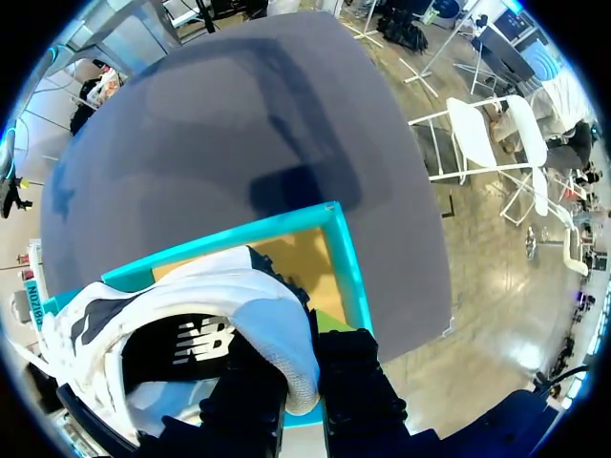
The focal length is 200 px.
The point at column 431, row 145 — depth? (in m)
1.118 m
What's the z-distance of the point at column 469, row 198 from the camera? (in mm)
1129 mm
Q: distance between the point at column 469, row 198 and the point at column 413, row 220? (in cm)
132.7 cm
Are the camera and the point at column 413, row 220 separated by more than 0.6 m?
no
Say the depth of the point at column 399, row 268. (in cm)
34.0 cm
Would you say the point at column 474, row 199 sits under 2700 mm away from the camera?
yes
